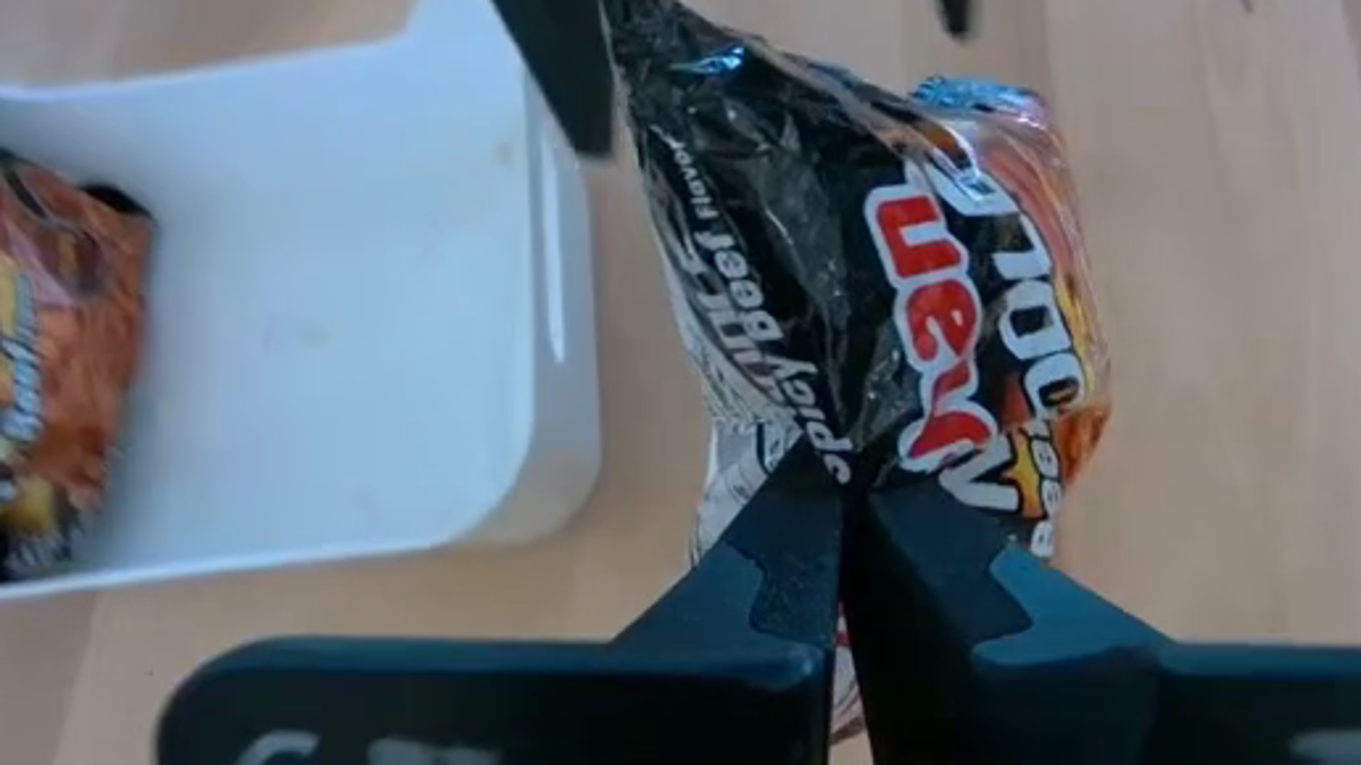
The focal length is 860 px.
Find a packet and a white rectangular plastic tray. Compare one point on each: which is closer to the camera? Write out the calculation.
Packet: at (25, 244), depth ≈ 22.7 cm
White rectangular plastic tray: at (365, 402), depth ≈ 25.6 cm
Depths: 22.7 < 25.6
Answer: packet
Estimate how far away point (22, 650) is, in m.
0.240
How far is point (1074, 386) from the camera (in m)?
0.111
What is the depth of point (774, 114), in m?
0.100
